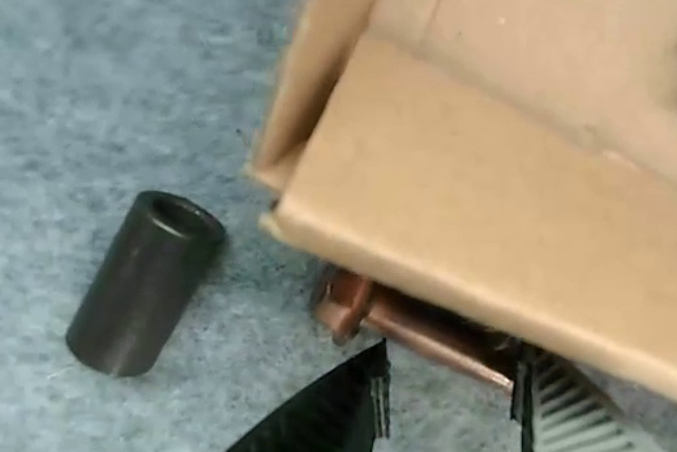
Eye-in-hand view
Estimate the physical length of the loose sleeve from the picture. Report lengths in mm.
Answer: 37
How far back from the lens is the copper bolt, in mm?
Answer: 122
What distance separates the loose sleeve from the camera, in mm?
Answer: 109
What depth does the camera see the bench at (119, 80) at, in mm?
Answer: 111
